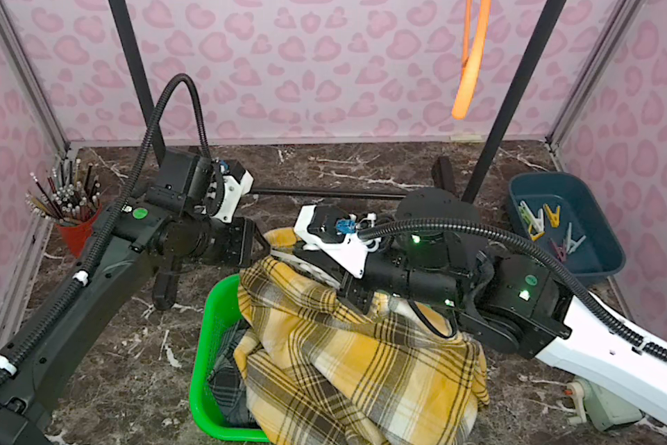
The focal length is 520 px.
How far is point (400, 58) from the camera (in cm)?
110.2
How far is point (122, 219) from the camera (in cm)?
55.3
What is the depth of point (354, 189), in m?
1.16
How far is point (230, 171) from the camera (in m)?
0.72
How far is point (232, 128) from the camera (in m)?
1.26
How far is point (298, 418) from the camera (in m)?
0.71
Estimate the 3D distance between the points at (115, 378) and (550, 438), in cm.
71.6
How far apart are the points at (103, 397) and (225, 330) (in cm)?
23.4
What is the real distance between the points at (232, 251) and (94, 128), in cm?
72.5
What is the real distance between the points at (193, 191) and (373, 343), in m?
0.33
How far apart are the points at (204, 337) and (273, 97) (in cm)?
57.6
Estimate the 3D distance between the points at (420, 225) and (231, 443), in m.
0.55
